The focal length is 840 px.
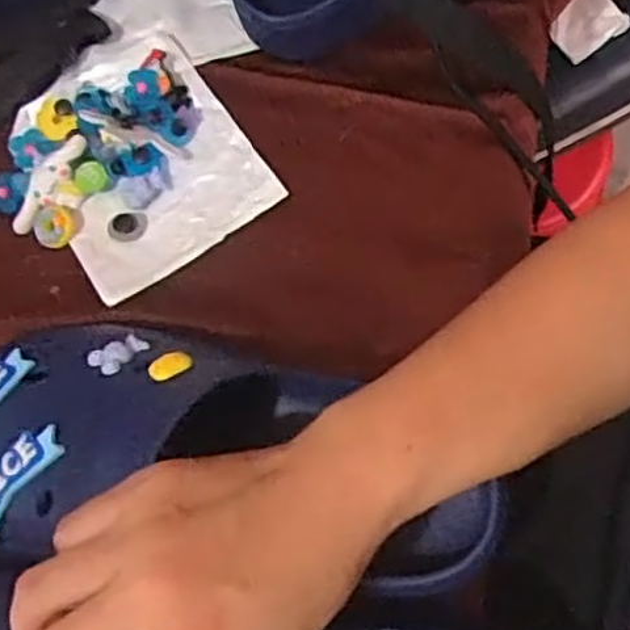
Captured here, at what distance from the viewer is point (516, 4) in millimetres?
530

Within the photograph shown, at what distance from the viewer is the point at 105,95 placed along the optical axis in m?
0.50

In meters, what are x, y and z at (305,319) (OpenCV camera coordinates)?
(-0.005, 0.002, 0.467)

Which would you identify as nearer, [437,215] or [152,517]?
[152,517]

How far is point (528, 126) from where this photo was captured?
19.56 inches

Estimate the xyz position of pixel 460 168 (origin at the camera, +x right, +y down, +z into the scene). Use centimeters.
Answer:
(8.6, -8.7, 48.4)

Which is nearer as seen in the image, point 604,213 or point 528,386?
point 528,386

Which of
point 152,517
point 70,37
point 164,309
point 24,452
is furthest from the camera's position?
point 70,37

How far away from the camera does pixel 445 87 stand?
48.7cm

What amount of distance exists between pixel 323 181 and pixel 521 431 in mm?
202

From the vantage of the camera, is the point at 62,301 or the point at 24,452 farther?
the point at 62,301

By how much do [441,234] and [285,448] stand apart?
0.596 ft

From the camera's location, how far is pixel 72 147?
19.52 inches

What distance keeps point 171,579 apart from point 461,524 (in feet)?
0.49

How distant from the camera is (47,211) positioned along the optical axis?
49.5cm

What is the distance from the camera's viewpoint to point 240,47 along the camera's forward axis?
52.5 centimetres

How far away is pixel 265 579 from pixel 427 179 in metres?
0.26

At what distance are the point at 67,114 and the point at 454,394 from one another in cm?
30.1

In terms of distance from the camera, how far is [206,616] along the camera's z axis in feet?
0.99

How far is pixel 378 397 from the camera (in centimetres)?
35.5

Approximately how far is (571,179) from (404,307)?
0.46 metres

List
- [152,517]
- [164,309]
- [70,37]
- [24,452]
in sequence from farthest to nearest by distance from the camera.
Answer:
[70,37], [164,309], [24,452], [152,517]

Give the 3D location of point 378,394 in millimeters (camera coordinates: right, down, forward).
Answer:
(27, 33, 356)
